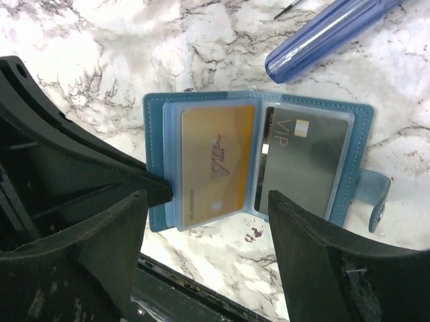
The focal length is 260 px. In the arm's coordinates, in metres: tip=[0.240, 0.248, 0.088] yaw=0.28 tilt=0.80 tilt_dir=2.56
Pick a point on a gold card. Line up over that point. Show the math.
Gold card: pixel (215, 164)
Spot straight below the gripper: (259, 166)
Error right in the picture ≈ -0.019 m
Error up in the picture ≈ 0.006 m
Picture right, in the arm's axes = (cos(yaw), sin(yaw)) = (cos(0.28), sin(0.28)) = (0.961, 0.276)
Picture up, in the arm's axes = (-sin(yaw), cos(yaw)) = (-0.276, 0.961)
Move = error right × picture right + error up × picture up = -0.019 × (0.961, 0.276) + 0.006 × (-0.276, 0.961) = (-0.020, 0.001) m
Goal = tip + move = (0.240, 0.248) + (-0.020, 0.001) = (0.220, 0.249) m
Length of the move = √((-0.020)² + 0.001²) = 0.02002 m
Already lined up (within 0.02 m)? 0.02002 ≥ 0.02, so no
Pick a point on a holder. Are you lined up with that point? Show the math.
Holder: pixel (156, 135)
Spot straight below the gripper: (259, 166)
Error right in the picture ≈ -0.039 m
Error up in the picture ≈ 0.032 m
Picture right, in the arm's axes = (cos(yaw), sin(yaw)) = (cos(0.28), sin(0.28)) = (0.961, 0.276)
Picture up, in the arm's axes = (-sin(yaw), cos(yaw)) = (-0.276, 0.961)
Move = error right × picture right + error up × picture up = -0.039 × (0.961, 0.276) + 0.032 × (-0.276, 0.961) = (-0.046, 0.020) m
Goal = tip + move = (0.240, 0.248) + (-0.046, 0.020) = (0.194, 0.268) m
Length of the move = √((-0.046)² + 0.020²) = 0.050 m
Lined up (within 0.02 m)? 0.050 ≥ 0.02, so no
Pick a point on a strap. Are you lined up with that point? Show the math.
Strap: pixel (377, 194)
Spot straight below the gripper: (259, 166)
Error right in the picture ≈ 0.081 m
Error up in the picture ≈ -0.008 m
Picture right, in the arm's axes = (cos(yaw), sin(yaw)) = (cos(0.28), sin(0.28)) = (0.961, 0.276)
Picture up, in the arm's axes = (-sin(yaw), cos(yaw)) = (-0.276, 0.961)
Move = error right × picture right + error up × picture up = 0.081 × (0.961, 0.276) + (-0.008) × (-0.276, 0.961) = (0.080, 0.015) m
Goal = tip + move = (0.240, 0.248) + (0.080, 0.015) = (0.320, 0.263) m
Length of the move = √(0.080² + 0.015²) = 0.081 m
Lined up (within 0.02 m)? 0.081 ≥ 0.02, so no
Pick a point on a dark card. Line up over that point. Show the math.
Dark card: pixel (305, 164)
Spot straight below the gripper: (259, 166)
Error right in the picture ≈ 0.035 m
Error up in the picture ≈ 0.007 m
Picture right, in the arm's axes = (cos(yaw), sin(yaw)) = (cos(0.28), sin(0.28)) = (0.961, 0.276)
Picture up, in the arm's axes = (-sin(yaw), cos(yaw)) = (-0.276, 0.961)
Move = error right × picture right + error up × picture up = 0.035 × (0.961, 0.276) + 0.007 × (-0.276, 0.961) = (0.032, 0.016) m
Goal = tip + move = (0.240, 0.248) + (0.032, 0.016) = (0.272, 0.264) m
Length of the move = √(0.032² + 0.016²) = 0.036 m
Already lined up (within 0.02 m)? 0.036 ≥ 0.02, so no
